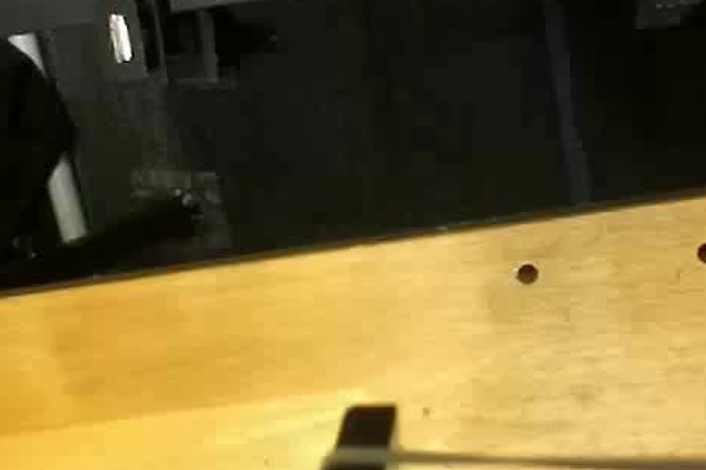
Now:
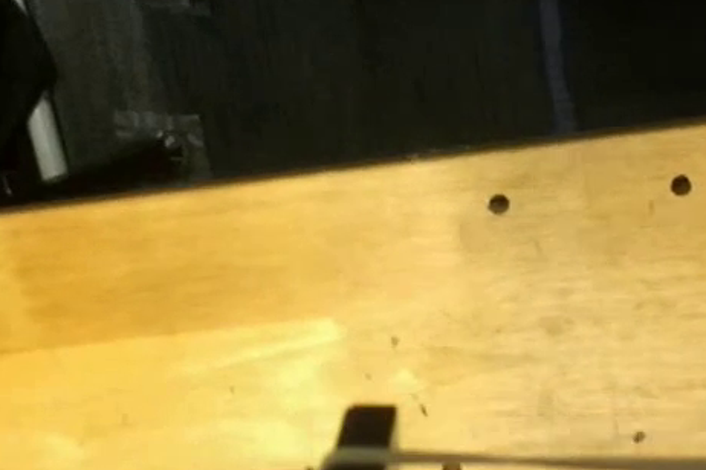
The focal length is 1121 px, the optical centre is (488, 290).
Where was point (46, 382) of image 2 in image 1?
[83, 457]
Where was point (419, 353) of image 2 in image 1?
[451, 422]
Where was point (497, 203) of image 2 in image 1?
[526, 273]
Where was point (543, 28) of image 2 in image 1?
[555, 82]
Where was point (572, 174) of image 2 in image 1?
[599, 245]
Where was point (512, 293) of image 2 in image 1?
[542, 362]
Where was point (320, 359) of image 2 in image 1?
hidden
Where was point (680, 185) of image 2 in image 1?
out of view
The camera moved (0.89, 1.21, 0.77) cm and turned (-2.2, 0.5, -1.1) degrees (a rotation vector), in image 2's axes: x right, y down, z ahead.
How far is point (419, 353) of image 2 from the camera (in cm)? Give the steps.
In image 1: (451, 422)
Lens distortion: small
With the camera's turn undone = (451, 422) rotated by (2.2, -0.5, 1.1) degrees = (439, 378)
Shift in y = 378 - 353 = 25 px
Pixels from centre = 378 - 290 = 88 px
Depth = (focal length * move down - pixels from centre * move ahead) / shift = (1121 * 1.21 - 88 * 0.77) / 25 = (1356.41 - 67.76) / 25 = 1288.65 / 25 = 51.5 cm
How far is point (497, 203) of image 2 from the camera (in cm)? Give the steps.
In image 1: (526, 273)
Lens distortion: small
With the camera's turn undone = (526, 273) rotated by (2.2, -0.5, 1.1) degrees = (517, 231)
Shift in y = 231 - 203 = 28 px
Pixels from centre = 231 - 290 = -59 px
Depth = (focal length * move down - pixels from centre * move ahead) / shift = (1121 * 1.21 - (-59) * 0.77) / 28 = (1356.41 - (-45.43)) / 28 = 1401.84 / 28 = 50.1 cm
